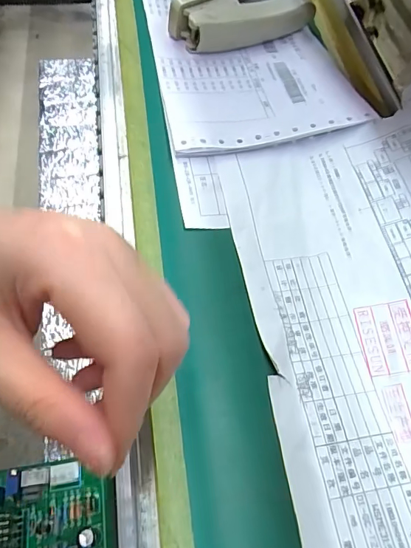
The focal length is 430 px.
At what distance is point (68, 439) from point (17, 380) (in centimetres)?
2.3

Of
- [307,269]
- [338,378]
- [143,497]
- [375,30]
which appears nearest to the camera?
[143,497]

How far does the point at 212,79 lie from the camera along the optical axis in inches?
12.47

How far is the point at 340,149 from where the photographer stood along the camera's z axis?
0.280m

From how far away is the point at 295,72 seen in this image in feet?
1.056

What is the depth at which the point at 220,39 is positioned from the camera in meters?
0.325

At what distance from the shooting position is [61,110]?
0.437 m

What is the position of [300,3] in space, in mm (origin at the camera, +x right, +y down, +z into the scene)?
(76, -216, 334)

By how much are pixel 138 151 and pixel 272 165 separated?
0.088 metres

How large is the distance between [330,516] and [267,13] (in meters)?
0.333

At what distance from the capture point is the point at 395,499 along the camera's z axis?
194mm

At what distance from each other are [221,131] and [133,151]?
0.060 meters

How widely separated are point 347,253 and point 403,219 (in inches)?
1.49

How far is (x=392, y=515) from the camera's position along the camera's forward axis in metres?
0.191

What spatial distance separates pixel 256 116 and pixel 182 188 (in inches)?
3.16

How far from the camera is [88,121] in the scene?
17.12 inches

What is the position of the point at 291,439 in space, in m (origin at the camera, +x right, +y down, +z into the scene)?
(0.040, 0.077, 0.204)

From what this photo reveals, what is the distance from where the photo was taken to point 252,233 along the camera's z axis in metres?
0.257

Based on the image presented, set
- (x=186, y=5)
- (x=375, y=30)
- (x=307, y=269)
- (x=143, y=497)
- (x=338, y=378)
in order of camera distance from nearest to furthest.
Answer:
1. (x=143, y=497)
2. (x=338, y=378)
3. (x=307, y=269)
4. (x=186, y=5)
5. (x=375, y=30)

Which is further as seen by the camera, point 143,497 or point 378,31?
point 378,31

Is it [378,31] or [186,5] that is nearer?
[186,5]

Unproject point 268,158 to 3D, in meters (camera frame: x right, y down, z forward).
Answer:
(0.042, -0.077, 0.285)
